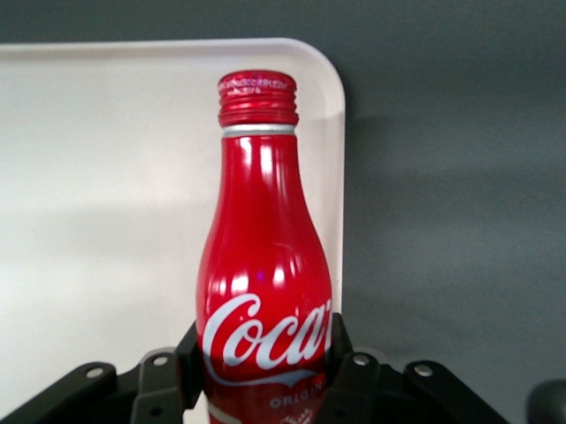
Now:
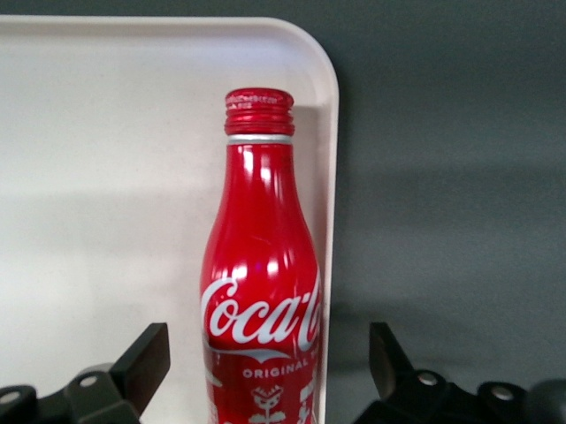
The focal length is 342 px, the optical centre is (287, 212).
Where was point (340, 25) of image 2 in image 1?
[344, 40]
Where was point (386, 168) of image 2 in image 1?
[392, 172]
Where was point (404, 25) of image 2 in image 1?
[404, 38]
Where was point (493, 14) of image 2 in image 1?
[487, 25]
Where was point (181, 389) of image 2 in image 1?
hidden
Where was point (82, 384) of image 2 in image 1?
on the gripper
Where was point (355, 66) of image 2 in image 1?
[360, 78]
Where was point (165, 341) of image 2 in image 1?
on the gripper
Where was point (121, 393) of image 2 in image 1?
on the gripper
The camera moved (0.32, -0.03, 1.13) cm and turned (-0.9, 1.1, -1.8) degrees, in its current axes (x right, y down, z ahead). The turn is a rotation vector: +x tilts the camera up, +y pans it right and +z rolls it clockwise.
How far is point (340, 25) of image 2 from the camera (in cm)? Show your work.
Same point in image 1: (344, 40)
Lens distortion: small
With the camera's turn undone = (344, 40) rotated by (0.9, -1.1, 1.8) degrees = (343, 36)
Shift in y = 36 - 25 = 11 px
Pixels from centre = 36 - 212 = -176 px
Depth = (focal length × move down - pixels from centre × move ahead) / shift = (342 × (-0.03) - (-176) × 1.13) / 11 = (-10.26 - (-198.88)) / 11 = 188.62 / 11 = 17.1 cm
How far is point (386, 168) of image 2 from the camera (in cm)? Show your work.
Same point in image 1: (392, 172)
Lens distortion: small
With the camera's turn undone = (392, 172) rotated by (0.9, -1.1, 1.8) degrees = (386, 170)
Shift in y = 170 - 168 = 2 px, too small to triangulate
Estimated depth ≈ 17.2 cm
